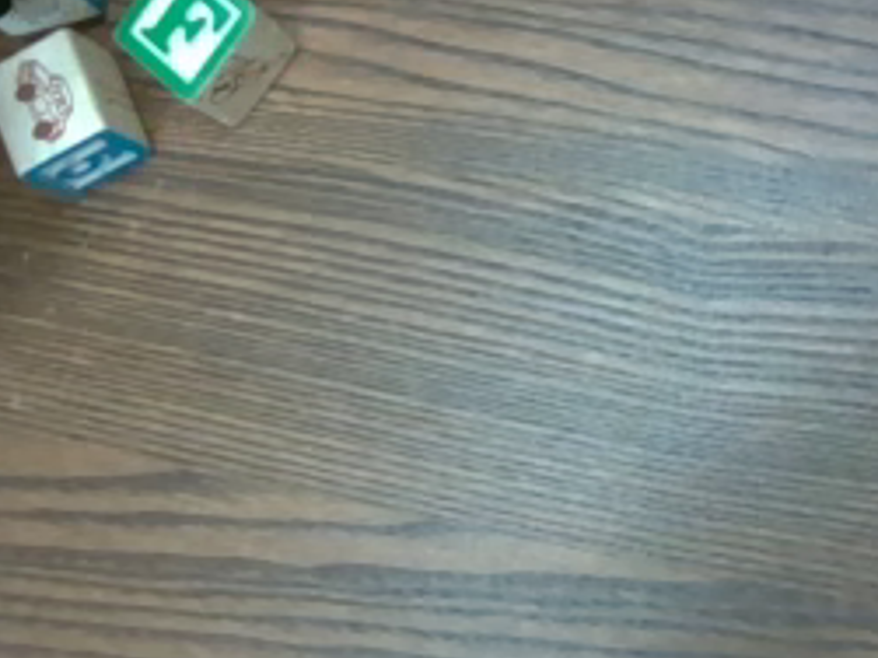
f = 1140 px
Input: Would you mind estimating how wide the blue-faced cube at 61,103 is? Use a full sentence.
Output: Width-wise, the blue-faced cube at 61,103 comes in at 3.6 centimeters.
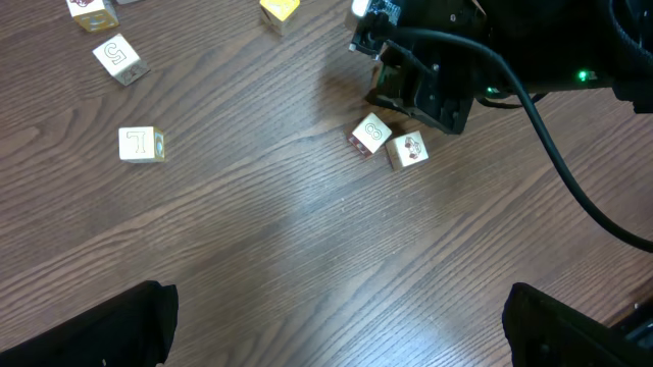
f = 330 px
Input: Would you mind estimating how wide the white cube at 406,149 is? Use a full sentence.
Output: Width-wise, the white cube at 406,149 comes in at 3.6 centimeters.
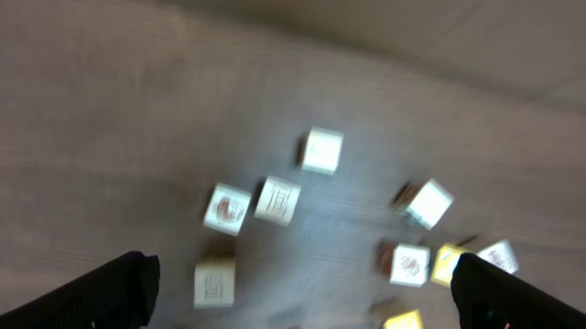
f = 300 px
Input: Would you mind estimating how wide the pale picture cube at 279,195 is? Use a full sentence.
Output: Width-wise, the pale picture cube at 279,195 comes in at 2.9 centimeters.
